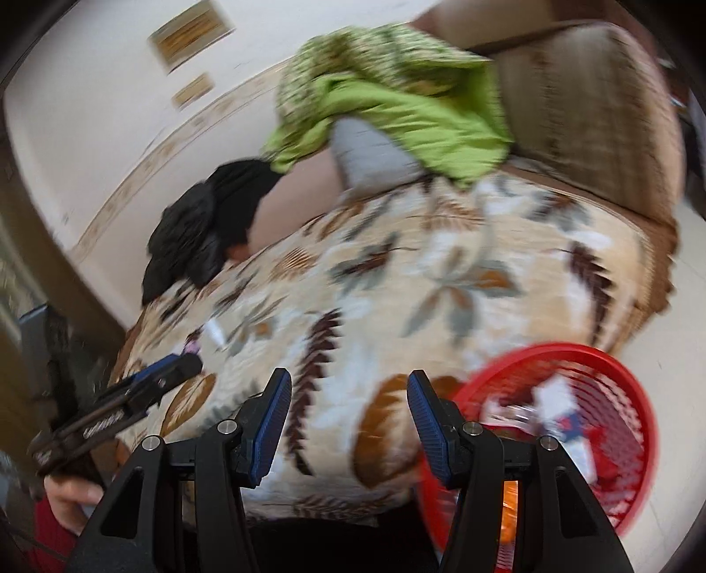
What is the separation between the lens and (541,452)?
0.188ft

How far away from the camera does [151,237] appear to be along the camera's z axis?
2.881 ft

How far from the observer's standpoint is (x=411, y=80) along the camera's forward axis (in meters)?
0.55

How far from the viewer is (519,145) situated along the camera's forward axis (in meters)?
0.48

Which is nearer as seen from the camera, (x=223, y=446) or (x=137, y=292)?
(x=223, y=446)

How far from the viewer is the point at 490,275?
296 millimetres

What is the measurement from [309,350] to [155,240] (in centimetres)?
89.3

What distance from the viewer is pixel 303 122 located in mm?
718

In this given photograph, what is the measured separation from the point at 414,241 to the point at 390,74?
58.3cm

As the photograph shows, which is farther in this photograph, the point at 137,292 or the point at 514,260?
the point at 137,292

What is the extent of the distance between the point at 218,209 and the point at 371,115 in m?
0.58

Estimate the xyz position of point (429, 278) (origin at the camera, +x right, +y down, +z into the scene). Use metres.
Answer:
(0.108, -0.035, 0.350)

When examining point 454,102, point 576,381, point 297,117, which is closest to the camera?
point 576,381

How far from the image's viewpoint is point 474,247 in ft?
1.15

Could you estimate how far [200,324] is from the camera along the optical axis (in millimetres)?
599

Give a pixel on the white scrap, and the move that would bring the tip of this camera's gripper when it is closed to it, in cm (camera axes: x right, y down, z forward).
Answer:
[215,332], offset (-28.6, 2.2, 40.5)

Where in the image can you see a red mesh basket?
(569,423)

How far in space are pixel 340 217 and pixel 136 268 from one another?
1.11 m

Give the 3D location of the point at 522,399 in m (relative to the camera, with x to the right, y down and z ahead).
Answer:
(0.169, 0.092, 0.213)

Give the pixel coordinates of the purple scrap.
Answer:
(193,346)
